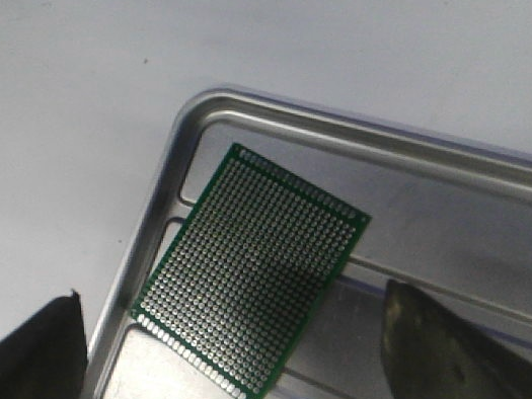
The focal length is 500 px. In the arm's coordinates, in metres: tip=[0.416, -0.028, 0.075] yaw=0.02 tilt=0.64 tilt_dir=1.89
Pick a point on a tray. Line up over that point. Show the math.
Tray: at (460, 228)
Going straight down, the gripper lands at: (275, 323)
Gap right in the picture ≈ 0.066 m
Gap up in the picture ≈ 0.031 m
Picture right, in the arm's axes = (cos(yaw), sin(yaw)) = (cos(0.02), sin(0.02)) = (1.000, 0.020)
Picture up, in the arm's axes = (-sin(yaw), cos(yaw)) = (-0.020, 1.000)
Move = gap right × picture right + gap up × picture up = 0.066 × (1.000, 0.020) + 0.031 × (-0.020, 1.000) = (0.065, 0.032) m
Goal = tip + move = (0.416, -0.028) + (0.065, 0.032) = (0.481, 0.004) m
Distance to move = √(0.065² + 0.032²) = 0.072 m
Lined up already (within 0.02 m)? 0.072 ≥ 0.02, so no
